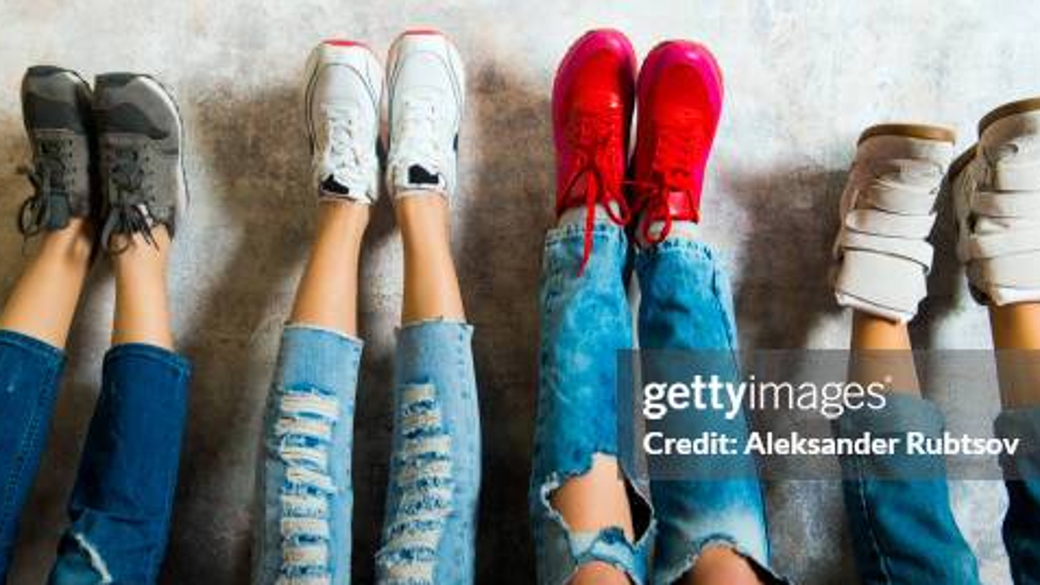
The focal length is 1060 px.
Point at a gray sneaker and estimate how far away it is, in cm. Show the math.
Pixel: (138, 156)
Endpoints: (129, 73), (151, 243)
Size in pixels = sqrt((151 - 129)**2 + (243 - 73)**2) = 171 px
Actual size ~ 19.9 cm
Depth = focal length * actual size / size in pixels = 1060 * 19.9 / 171 = 123.4 cm
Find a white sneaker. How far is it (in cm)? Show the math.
Pixel: (1012, 204)
Endpoints: (1008, 302), (1017, 101)
Size in pixels = sqrt((1017 - 1008)**2 + (302 - 101)**2) = 201 px
Actual size ~ 22.4 cm
Depth = focal length * actual size / size in pixels = 1060 * 22.4 / 201 = 118.1 cm
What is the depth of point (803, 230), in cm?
130.5
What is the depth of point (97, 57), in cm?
132.1
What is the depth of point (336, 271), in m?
1.16
